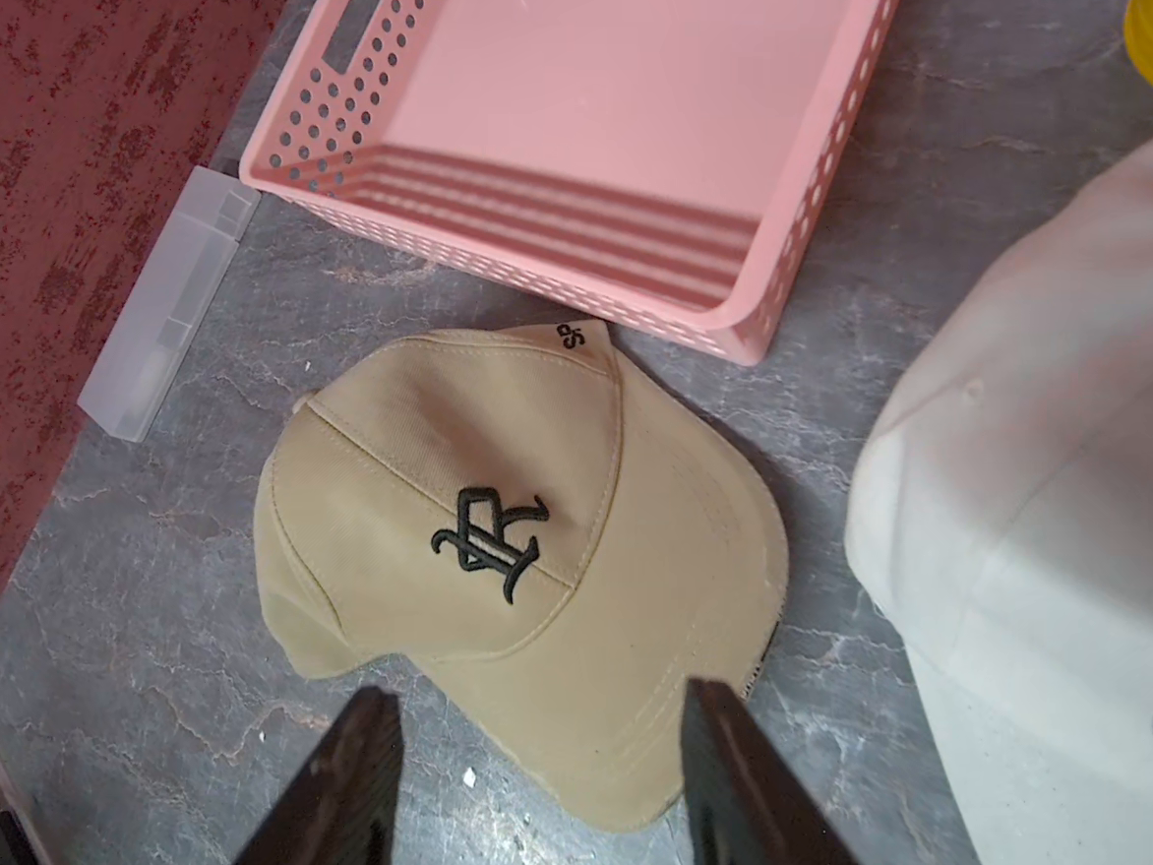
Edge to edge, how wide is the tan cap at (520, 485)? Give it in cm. 21.8cm
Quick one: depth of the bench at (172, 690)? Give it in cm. 43.1cm
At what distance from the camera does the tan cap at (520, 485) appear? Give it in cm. 28.5cm
